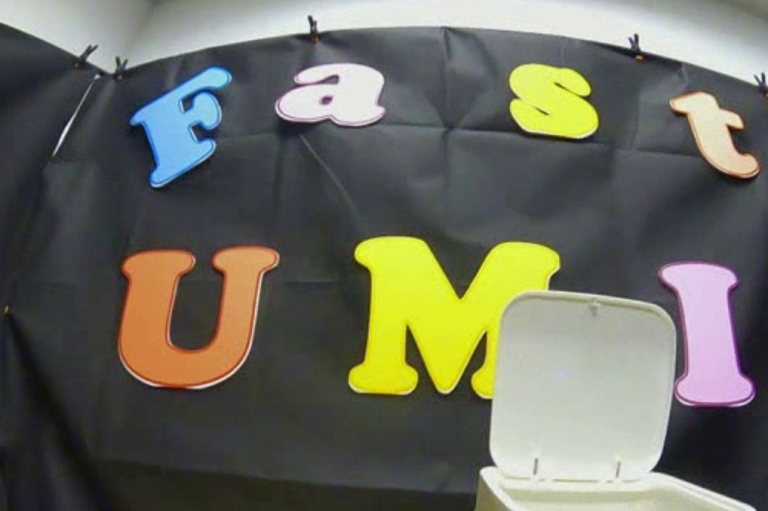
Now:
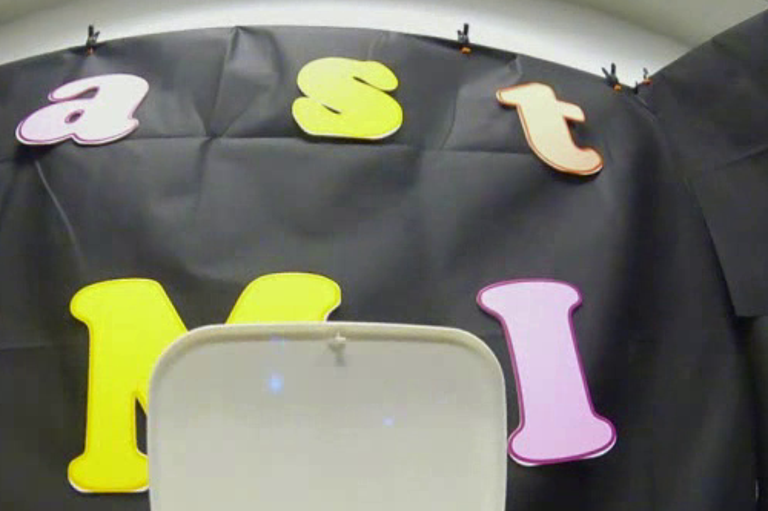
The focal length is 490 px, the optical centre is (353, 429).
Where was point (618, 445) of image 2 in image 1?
[755, 400]
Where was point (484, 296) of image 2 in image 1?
[664, 272]
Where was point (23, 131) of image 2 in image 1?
[282, 108]
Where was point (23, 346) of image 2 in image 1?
[309, 280]
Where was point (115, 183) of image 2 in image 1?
[377, 160]
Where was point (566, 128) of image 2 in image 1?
[728, 134]
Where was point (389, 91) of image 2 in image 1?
[584, 96]
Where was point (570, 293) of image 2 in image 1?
[730, 276]
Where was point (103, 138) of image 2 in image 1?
[358, 121]
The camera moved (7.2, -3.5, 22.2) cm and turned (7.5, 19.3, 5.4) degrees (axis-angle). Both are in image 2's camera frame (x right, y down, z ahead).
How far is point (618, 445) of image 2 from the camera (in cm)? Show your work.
Same point in image 1: (755, 400)
Lens distortion: too large to triangulate
Depth by eye ≈ 62.3 cm
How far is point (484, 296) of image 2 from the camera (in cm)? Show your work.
Same point in image 1: (664, 272)
Lens distortion: too large to triangulate
Depth by eye ≈ 67.7 cm
